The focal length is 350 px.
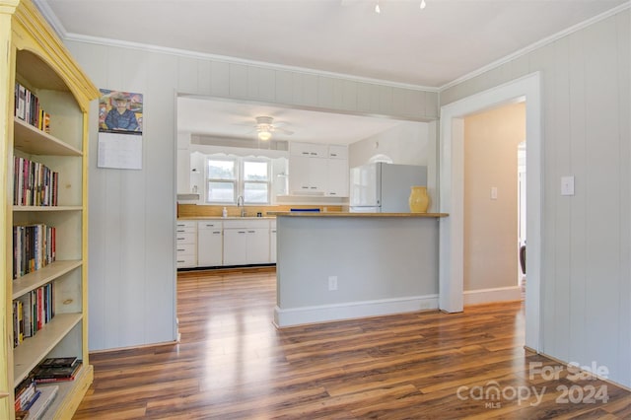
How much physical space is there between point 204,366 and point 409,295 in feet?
6.72

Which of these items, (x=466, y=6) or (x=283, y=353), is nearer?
(x=466, y=6)

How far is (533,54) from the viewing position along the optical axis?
2561 millimetres

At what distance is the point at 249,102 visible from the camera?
285 cm

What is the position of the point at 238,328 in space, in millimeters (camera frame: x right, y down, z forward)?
(-654, 1004, 2932)

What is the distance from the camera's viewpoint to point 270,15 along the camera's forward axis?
2.16 metres

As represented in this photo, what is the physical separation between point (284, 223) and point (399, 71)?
5.51ft

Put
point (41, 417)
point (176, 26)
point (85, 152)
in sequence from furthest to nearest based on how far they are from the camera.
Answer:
1. point (176, 26)
2. point (85, 152)
3. point (41, 417)

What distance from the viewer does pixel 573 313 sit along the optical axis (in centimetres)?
228

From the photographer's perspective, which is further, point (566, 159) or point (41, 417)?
point (566, 159)

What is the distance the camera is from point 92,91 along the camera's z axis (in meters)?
1.96

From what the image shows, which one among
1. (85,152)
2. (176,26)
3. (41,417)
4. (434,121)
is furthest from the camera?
(434,121)

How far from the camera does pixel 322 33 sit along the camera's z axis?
93.6 inches

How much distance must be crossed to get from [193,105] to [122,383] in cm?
321

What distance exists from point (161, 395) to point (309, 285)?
146 centimetres

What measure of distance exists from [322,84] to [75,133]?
1.94 m

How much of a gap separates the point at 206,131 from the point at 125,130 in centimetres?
336

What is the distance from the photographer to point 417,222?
3.48m

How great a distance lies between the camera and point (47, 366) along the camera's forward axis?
1.82m

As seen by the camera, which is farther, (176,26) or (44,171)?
(176,26)

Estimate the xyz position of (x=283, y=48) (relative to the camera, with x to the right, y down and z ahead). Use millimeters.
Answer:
(-242, -1216, 2617)

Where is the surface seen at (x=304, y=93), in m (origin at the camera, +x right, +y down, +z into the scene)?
(-0.10, -1.02, 3.02)

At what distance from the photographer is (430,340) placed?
2.69 meters
